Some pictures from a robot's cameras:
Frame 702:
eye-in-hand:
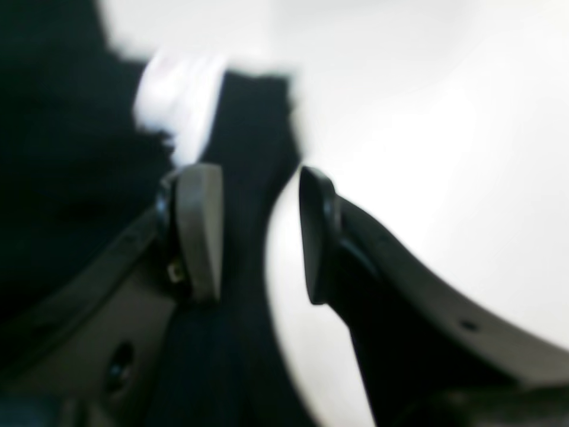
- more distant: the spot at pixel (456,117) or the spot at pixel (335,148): the spot at pixel (456,117)
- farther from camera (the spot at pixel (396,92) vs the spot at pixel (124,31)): the spot at pixel (396,92)
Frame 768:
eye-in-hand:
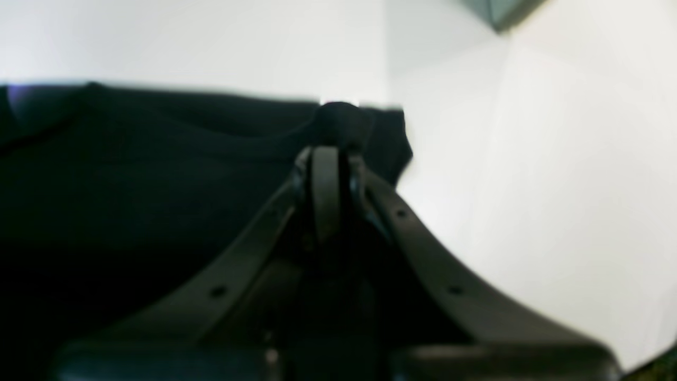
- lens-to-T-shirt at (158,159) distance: 7.2 in
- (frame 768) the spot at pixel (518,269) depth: 9.9 in
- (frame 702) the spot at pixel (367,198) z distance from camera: 7.4 in
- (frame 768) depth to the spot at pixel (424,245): 2.8 in
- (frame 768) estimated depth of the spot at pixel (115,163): 7.1 in
